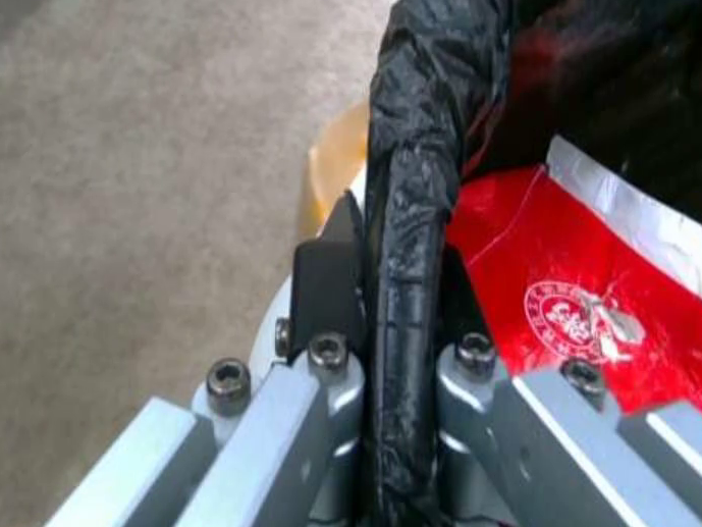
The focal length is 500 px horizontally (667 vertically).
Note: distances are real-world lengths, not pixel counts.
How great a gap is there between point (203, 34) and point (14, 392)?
14.78 inches

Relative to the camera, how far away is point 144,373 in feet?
1.46

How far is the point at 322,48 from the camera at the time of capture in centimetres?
64.3

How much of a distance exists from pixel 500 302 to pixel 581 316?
3.3 centimetres

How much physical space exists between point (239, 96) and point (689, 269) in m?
0.49

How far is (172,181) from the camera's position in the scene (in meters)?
0.52

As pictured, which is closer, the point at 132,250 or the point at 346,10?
the point at 132,250

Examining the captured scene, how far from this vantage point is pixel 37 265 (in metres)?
0.46

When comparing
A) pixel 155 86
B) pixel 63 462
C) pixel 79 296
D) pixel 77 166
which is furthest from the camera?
pixel 155 86

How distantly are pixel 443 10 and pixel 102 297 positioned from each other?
43.1cm

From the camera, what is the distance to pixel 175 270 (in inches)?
19.20

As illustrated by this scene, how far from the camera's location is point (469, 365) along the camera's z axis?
3.75 inches

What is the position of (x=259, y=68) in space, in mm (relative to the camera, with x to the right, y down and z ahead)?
(-114, -182, 609)

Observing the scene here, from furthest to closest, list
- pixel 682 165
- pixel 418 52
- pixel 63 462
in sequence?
pixel 63 462
pixel 682 165
pixel 418 52

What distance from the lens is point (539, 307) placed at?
0.698 ft

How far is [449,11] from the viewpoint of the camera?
0.415 feet

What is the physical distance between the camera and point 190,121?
55.9 centimetres

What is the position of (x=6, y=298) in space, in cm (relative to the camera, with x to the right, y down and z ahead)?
(-31.8, 2.4, 44.3)

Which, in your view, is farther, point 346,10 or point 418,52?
point 346,10

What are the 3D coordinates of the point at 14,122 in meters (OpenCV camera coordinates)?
(-0.364, -0.114, 0.514)

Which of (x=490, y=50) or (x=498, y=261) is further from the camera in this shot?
(x=498, y=261)

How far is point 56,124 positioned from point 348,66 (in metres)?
0.35
